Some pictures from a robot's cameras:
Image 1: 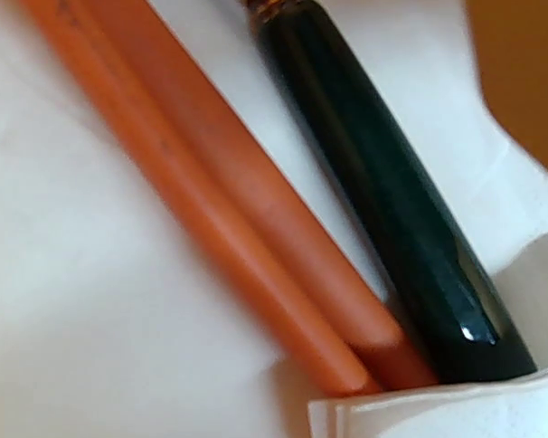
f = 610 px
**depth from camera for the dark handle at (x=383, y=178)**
8.1 centimetres

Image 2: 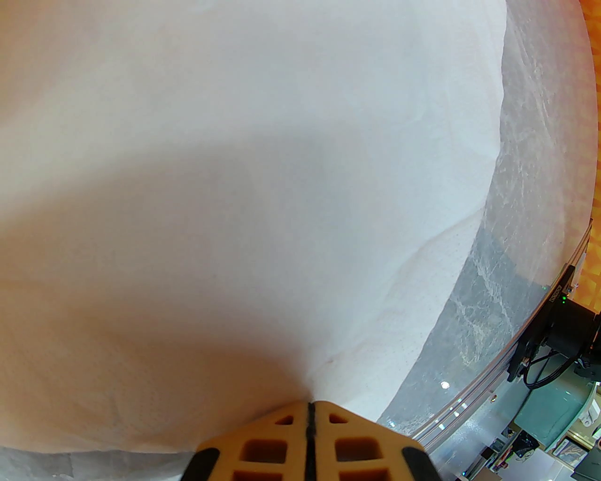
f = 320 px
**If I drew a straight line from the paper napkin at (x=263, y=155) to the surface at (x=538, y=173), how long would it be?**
16.6 centimetres

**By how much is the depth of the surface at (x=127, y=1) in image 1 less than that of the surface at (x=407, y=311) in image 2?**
3.1 centimetres

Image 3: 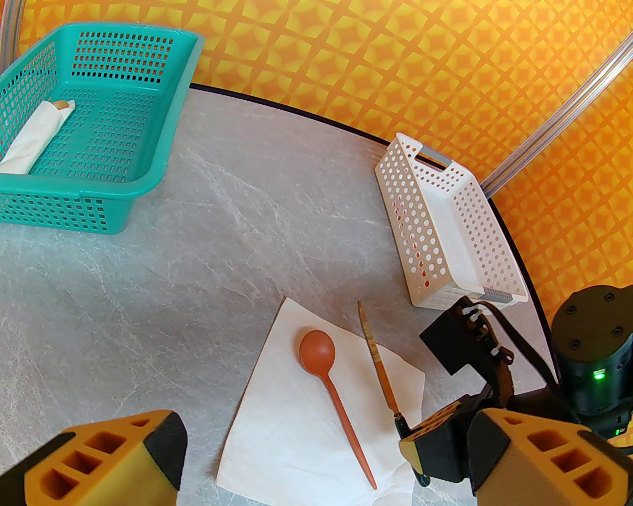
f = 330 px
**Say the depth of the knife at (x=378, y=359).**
33.9 centimetres

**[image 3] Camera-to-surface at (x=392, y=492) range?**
26.9 centimetres

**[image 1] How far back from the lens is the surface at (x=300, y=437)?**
8.2 centimetres

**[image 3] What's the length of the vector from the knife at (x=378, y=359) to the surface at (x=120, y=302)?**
26.3 centimetres

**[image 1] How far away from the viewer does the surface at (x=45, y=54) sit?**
7.0 centimetres

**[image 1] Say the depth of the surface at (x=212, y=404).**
7.7 centimetres

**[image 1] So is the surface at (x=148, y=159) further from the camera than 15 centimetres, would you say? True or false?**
false

